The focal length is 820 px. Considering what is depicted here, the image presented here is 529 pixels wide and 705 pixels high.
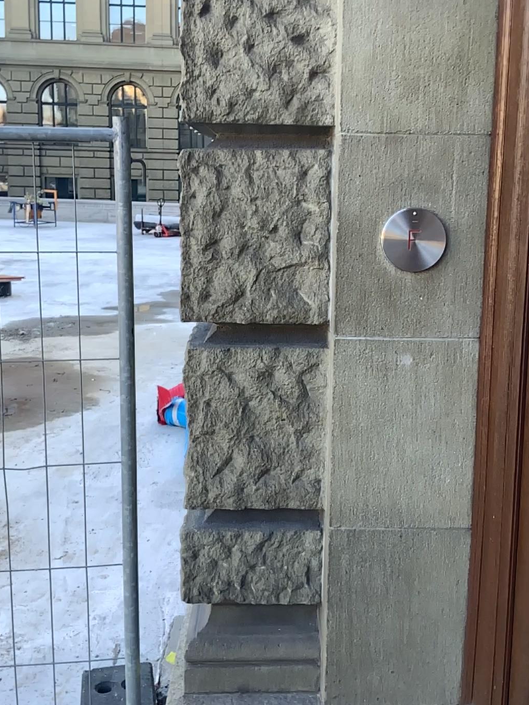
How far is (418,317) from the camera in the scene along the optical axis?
2.05 meters

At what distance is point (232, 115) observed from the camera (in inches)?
79.4

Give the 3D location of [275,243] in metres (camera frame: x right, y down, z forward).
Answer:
(0.03, -0.28, 2.08)

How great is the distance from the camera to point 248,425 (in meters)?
2.19

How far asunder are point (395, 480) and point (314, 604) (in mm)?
459

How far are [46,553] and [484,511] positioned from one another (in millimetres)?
1584

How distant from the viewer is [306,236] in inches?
81.8

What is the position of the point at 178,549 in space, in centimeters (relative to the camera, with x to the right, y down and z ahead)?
(-24, 54, 232)

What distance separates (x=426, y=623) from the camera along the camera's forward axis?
223cm

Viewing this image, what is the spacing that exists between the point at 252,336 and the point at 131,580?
0.84m

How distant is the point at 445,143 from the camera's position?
1968mm

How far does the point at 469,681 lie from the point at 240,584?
2.11 ft

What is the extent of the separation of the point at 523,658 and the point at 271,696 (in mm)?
739

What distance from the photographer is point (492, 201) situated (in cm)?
198

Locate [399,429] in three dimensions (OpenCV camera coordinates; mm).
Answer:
(346, 198, 2116)

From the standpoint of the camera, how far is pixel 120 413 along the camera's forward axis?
2317mm

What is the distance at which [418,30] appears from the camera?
1908 mm

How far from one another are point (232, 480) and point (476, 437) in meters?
0.65
